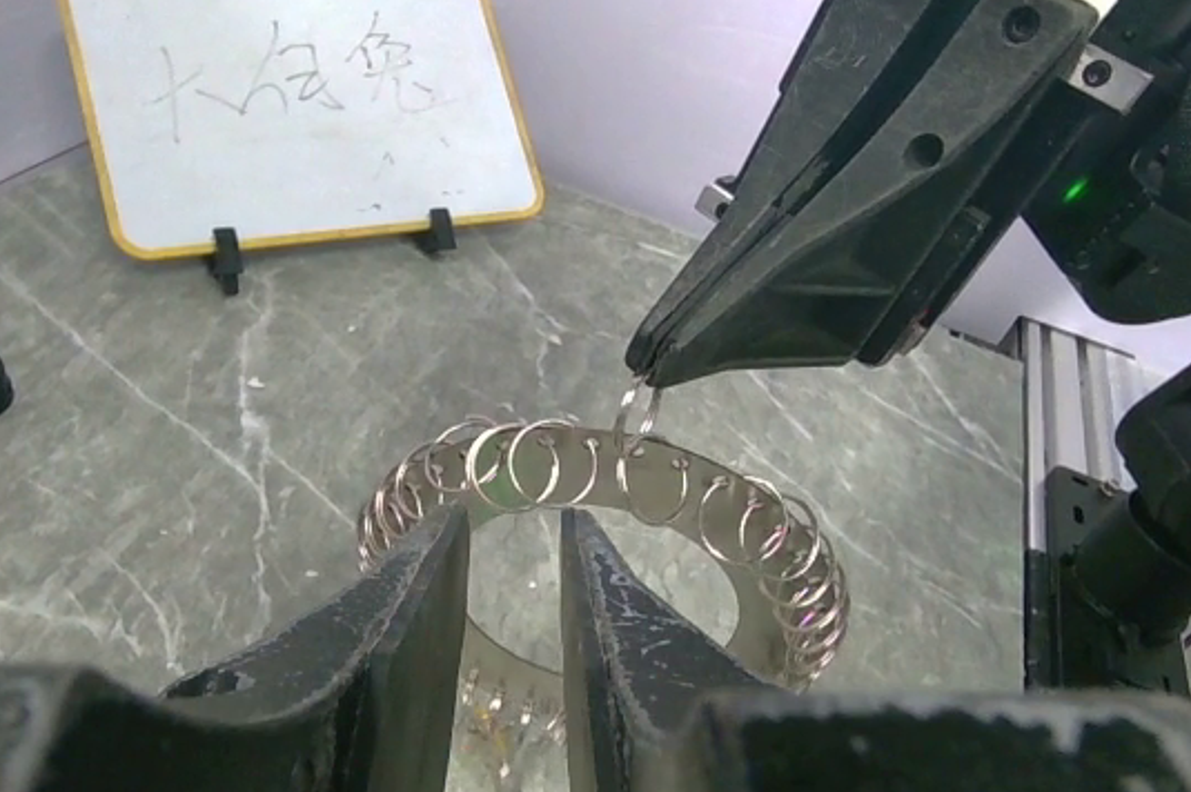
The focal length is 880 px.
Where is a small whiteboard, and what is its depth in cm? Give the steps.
Position in the image: (274, 99)
Edge pixels: (84, 111), (504, 62)
Apparent size = sqrt((504 - 84)^2 + (111 - 62)^2) = 423 px
True size ≈ 29.6 cm
Distance from the camera = focal length * true size / apparent size = 880 * 29.6 / 423 = 61.6 cm
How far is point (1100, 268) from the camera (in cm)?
29.6
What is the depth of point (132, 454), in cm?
45.2
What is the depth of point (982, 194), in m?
0.228
